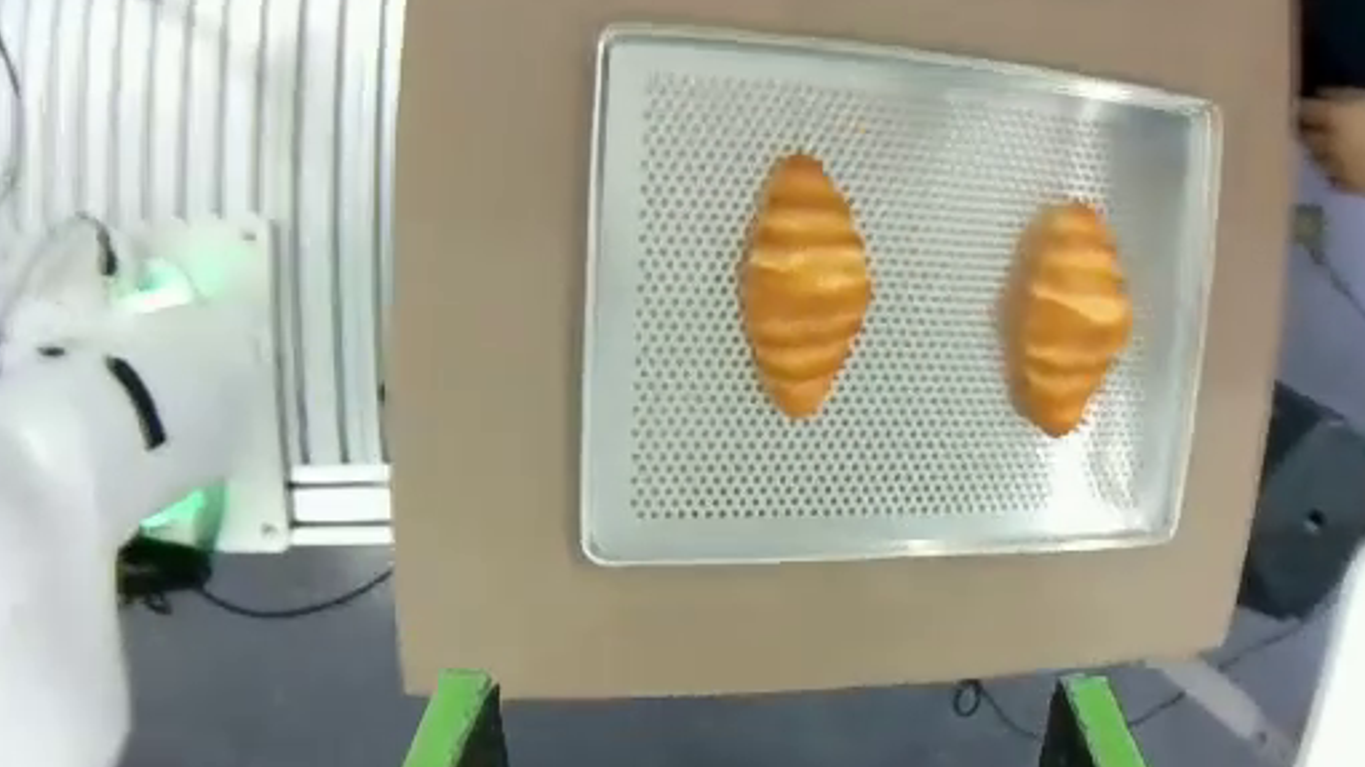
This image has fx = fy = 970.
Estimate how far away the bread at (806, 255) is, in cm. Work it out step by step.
Real size ≈ 14.5 cm
Edges: (806, 156), (806, 415)
Size in the image = 415 − 156 = 259 px
Depth = focal length × real size ÷ size in the image = 970 × 14.5 ÷ 259 = 54.3 cm
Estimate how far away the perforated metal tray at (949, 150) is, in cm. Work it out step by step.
Real size ≈ 30.8 cm
Edges: (888, 553), (909, 51)
Size in the image = √((909 − 888)² + (553 − 51)²) = 502 px
Depth = focal length × real size ÷ size in the image = 970 × 30.8 ÷ 502 = 59.5 cm
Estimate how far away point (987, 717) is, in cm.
173.9
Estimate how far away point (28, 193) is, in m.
0.551
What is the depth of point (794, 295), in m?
0.514
